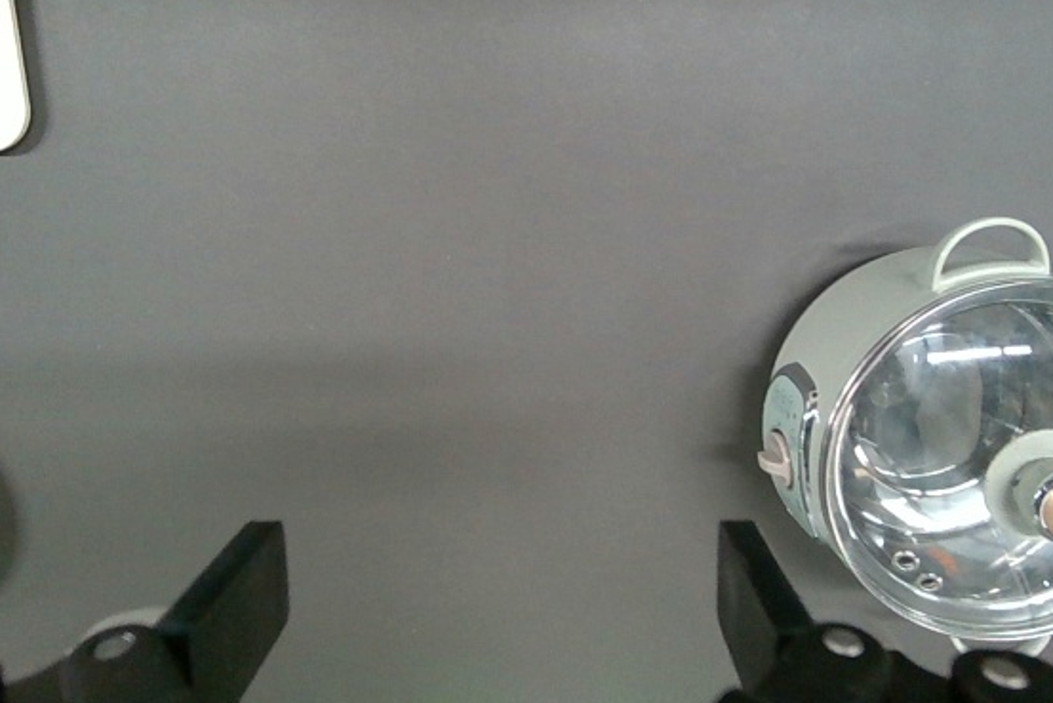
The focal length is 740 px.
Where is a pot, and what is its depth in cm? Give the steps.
Pixel: (960, 435)
Opposite edges: (949, 235), (949, 635)
Span in the image = 635 - 235 = 400 px
Physical span: about 26.3 cm
Depth = focal length * physical span / span in the image = 740 * 26.3 / 400 = 48.7 cm
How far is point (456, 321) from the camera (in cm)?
58.1
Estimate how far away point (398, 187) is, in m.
0.562
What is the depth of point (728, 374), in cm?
58.7
